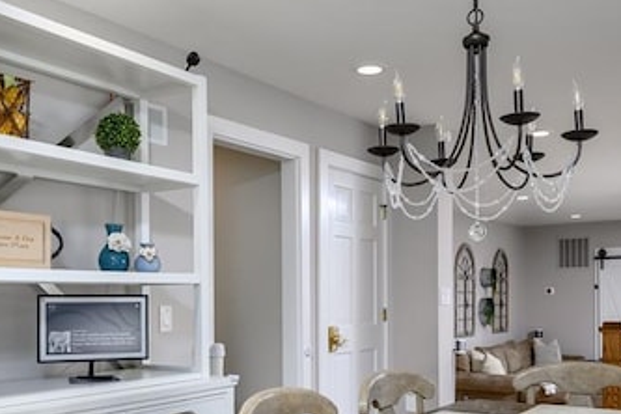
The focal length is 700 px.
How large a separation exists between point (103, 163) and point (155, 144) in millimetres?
679

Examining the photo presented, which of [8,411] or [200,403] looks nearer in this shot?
[8,411]

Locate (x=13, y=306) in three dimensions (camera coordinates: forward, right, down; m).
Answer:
(2.66, -1.14, 0.39)

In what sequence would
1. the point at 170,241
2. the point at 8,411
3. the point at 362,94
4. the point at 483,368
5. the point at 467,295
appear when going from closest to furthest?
the point at 8,411 → the point at 170,241 → the point at 362,94 → the point at 483,368 → the point at 467,295

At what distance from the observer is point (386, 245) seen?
194 inches

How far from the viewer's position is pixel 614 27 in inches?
123

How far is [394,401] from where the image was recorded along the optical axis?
2.64 metres

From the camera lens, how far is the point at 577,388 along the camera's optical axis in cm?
276

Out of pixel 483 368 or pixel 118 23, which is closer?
pixel 118 23

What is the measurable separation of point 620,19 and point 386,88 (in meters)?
1.34

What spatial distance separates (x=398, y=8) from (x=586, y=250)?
28.6 feet

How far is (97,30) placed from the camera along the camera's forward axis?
312cm

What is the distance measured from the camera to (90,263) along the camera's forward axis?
118 inches

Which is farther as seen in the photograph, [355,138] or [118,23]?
[355,138]

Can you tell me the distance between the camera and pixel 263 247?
14.3 ft

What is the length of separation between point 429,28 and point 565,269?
337 inches

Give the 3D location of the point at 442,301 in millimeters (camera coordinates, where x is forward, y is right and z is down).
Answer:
(4695, 901, 644)

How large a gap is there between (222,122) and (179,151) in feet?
1.03

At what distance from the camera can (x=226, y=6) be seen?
2.94m

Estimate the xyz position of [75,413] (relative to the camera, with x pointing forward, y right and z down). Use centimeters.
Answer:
(230, -79, 69)

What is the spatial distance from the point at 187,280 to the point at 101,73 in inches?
36.9

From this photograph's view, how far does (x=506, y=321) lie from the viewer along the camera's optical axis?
1040cm

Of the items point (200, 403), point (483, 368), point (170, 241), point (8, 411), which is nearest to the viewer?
point (8, 411)
